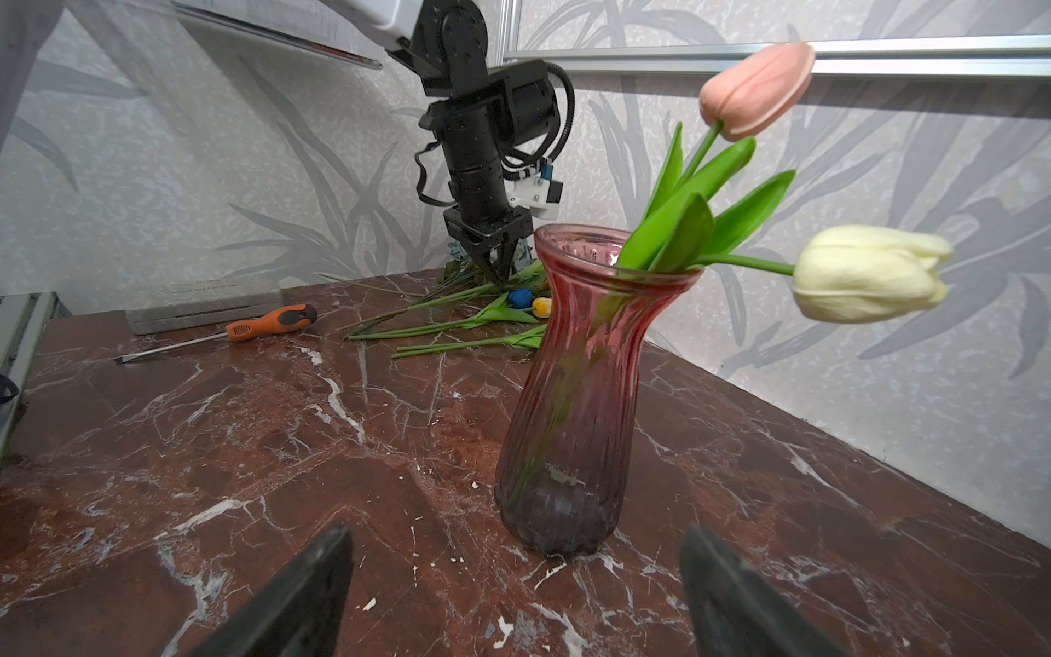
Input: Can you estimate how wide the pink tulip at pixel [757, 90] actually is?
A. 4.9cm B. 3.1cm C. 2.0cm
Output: B
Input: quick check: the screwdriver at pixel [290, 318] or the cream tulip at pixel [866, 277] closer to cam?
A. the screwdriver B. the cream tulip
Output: B
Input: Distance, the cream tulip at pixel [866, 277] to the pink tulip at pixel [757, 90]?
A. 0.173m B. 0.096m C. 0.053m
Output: B
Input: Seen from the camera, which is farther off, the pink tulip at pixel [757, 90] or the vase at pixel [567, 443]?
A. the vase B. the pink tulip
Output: A
